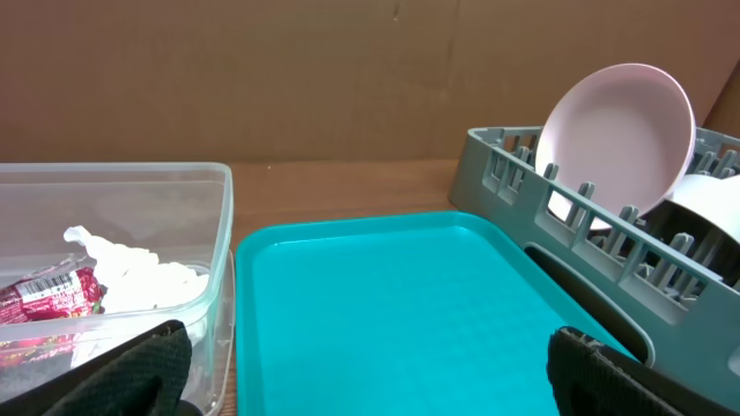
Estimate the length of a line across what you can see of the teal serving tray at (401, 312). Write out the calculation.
Physical size ≈ 30.8 cm
Opposite edges: (237, 313), (586, 313)
Size in the image = 586 − 237 = 349 px
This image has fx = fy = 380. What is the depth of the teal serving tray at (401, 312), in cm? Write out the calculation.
Distance from the camera = focal length × physical size ÷ size in the image = 380 × 30.8 ÷ 349 = 33.5 cm
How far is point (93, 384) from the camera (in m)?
0.063
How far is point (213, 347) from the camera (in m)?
0.214
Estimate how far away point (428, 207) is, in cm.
51.9
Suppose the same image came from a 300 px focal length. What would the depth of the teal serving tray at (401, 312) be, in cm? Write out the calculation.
Distance from the camera = focal length × physical size ÷ size in the image = 300 × 30.8 ÷ 349 = 26.5 cm
